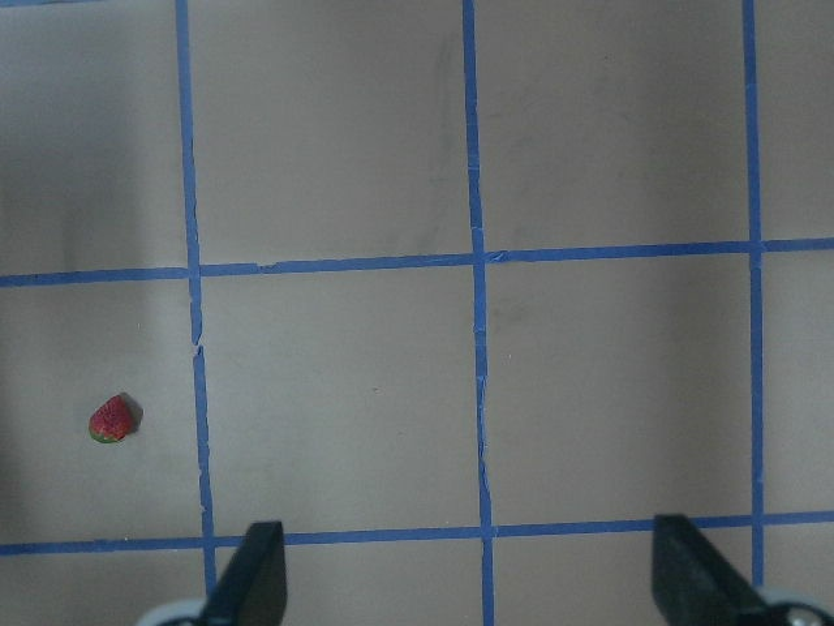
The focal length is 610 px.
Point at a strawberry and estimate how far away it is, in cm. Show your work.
Pixel: (111, 423)
Endpoints: (99, 408), (123, 438)
Span in the image = sqrt((123 - 99)^2 + (438 - 408)^2) = 38 px
True span ≈ 3.1 cm
Depth = focal length * true span / span in the image = 610 * 3.1 / 38 = 49.8 cm
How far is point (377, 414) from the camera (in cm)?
52.5
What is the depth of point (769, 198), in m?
0.51
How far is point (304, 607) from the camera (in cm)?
53.5
